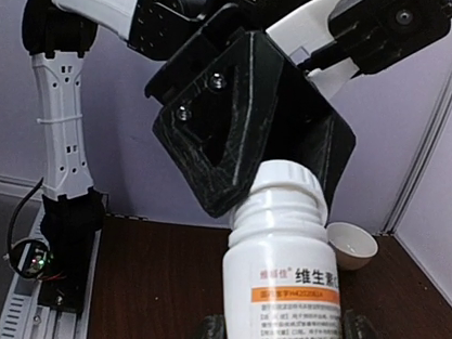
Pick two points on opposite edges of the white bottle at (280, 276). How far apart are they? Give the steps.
Actual size ≈ 3.0 cm
Opposite edges: (224, 279), (336, 274)
Size in pixels = √((336 − 224)² + (279 − 274)²) = 112 px
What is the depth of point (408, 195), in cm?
92.9
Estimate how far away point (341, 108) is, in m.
0.785
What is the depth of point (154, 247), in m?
0.623
